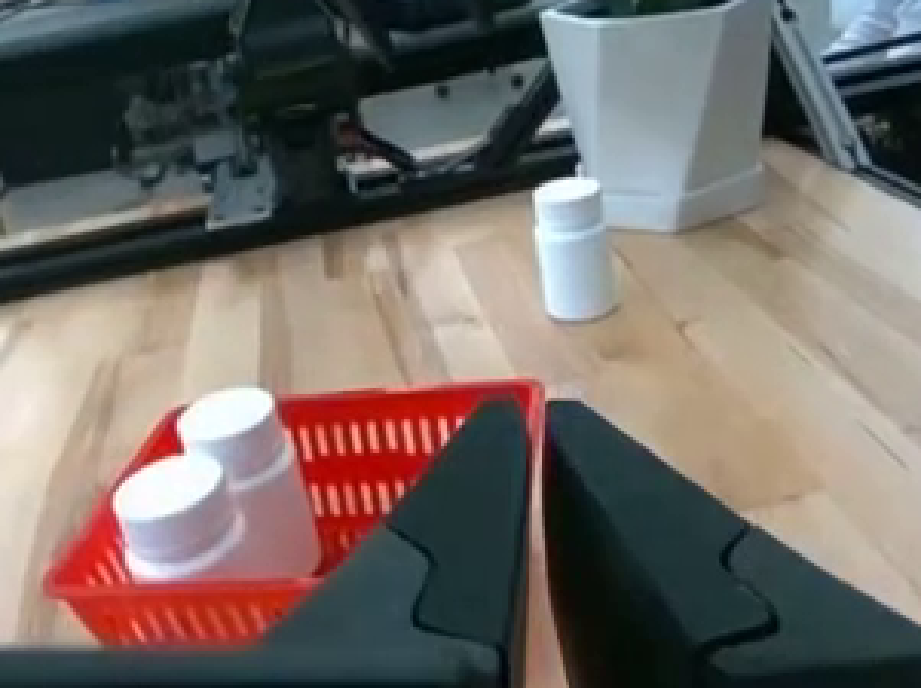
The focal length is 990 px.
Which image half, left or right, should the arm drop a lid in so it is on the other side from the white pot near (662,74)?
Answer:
left
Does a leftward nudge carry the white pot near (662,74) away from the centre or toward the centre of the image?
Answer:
toward the centre
